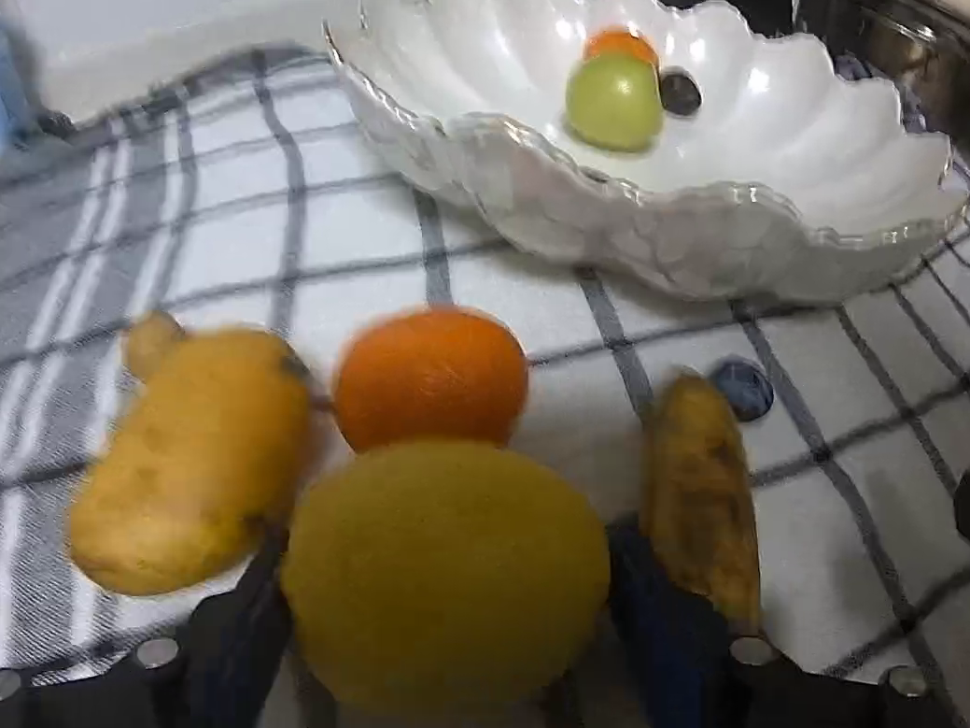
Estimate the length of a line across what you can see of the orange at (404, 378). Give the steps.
Real size: about 4.6 cm
Opposite edges: (332, 381), (529, 373)
Apparent size = sqrt((529 - 332)^2 + (381 - 373)^2) = 197 px
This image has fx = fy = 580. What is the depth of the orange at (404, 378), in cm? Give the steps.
Distance from the camera = focal length * real size / apparent size = 580 * 4.6 / 197 = 13.5 cm
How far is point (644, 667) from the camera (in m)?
0.082
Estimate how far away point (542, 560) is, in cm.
8.8
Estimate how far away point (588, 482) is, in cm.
15.0
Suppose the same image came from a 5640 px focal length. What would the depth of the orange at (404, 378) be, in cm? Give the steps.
Distance from the camera = focal length * real size / apparent size = 5640 * 4.6 / 197 = 131.7 cm
